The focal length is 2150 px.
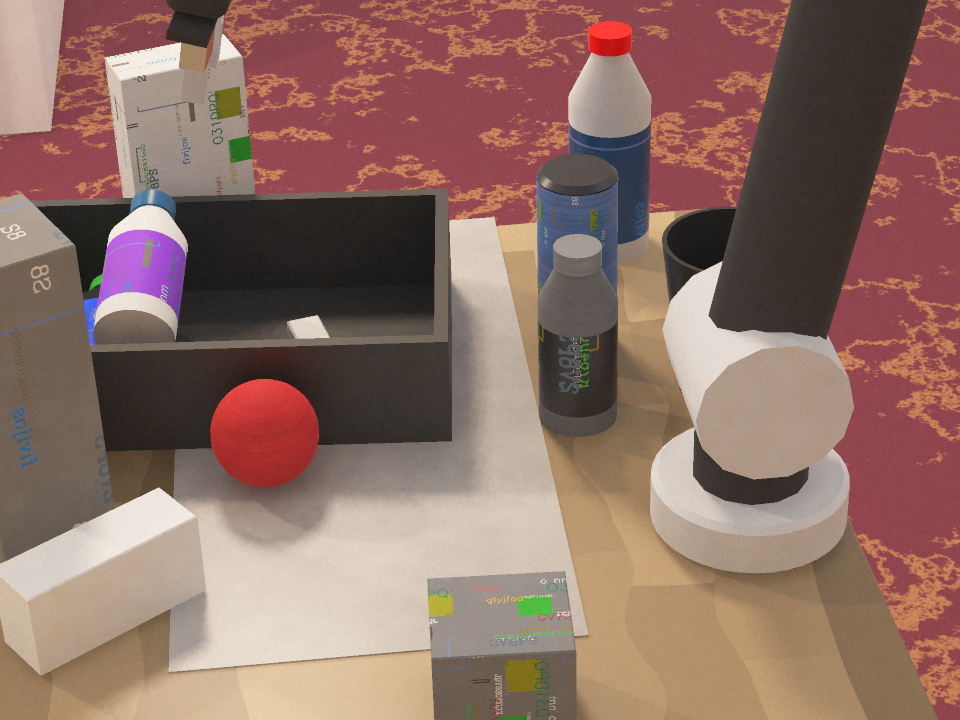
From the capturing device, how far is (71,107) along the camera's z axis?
10.973ft

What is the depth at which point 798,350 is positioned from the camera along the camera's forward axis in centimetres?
117.3

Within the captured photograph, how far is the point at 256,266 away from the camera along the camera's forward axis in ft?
4.975

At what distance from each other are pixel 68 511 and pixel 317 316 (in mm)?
244

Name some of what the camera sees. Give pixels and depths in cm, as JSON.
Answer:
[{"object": "bottle", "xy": [577, 341], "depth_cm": 132.8}]

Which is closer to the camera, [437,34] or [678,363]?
[678,363]

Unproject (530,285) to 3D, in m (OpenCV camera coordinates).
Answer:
(0.036, -0.053, 1.529)

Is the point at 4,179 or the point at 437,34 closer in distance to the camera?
the point at 4,179

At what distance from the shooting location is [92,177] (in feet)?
10.320

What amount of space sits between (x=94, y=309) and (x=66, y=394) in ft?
0.597

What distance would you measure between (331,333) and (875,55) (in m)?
0.503

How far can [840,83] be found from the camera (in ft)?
3.628

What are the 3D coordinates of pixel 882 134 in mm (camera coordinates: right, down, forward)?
(213, -119, 1136)

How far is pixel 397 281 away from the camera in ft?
5.002

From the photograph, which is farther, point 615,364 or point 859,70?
point 615,364

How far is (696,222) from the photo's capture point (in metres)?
1.388

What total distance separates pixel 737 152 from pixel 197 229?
69.63 inches

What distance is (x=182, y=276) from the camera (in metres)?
1.392
